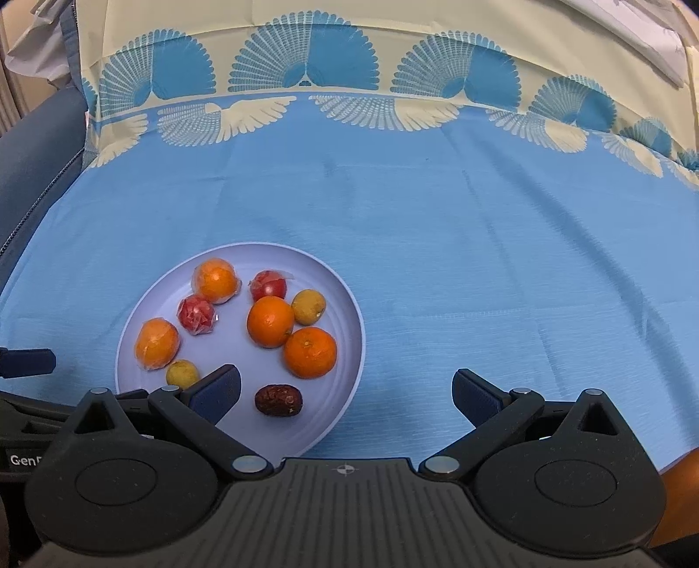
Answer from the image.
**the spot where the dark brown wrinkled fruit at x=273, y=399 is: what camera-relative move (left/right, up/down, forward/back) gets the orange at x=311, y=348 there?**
2.5 cm to the left, 3.3 cm down, 1.3 cm back

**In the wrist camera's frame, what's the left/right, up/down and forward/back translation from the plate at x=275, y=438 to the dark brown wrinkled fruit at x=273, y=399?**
0.0 cm to the left, 2.8 cm up, 0.3 cm forward

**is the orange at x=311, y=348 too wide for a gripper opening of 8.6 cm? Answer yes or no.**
no

